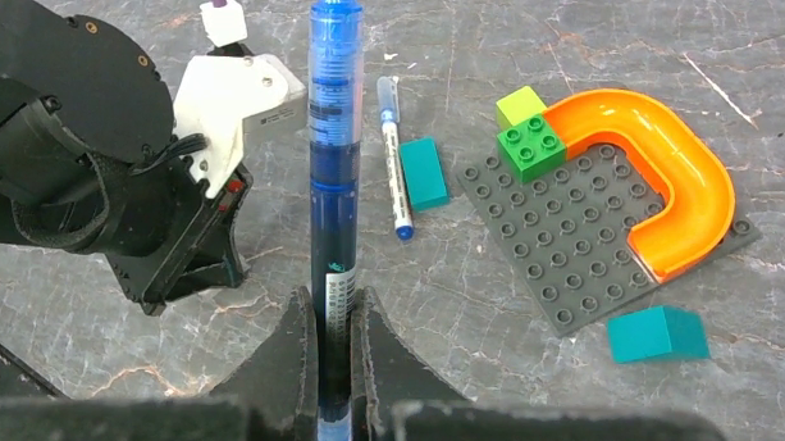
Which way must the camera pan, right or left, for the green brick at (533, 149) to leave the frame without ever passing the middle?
left

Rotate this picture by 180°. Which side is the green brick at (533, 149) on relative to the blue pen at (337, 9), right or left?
left

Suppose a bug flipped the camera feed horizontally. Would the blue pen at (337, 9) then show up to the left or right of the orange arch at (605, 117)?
right

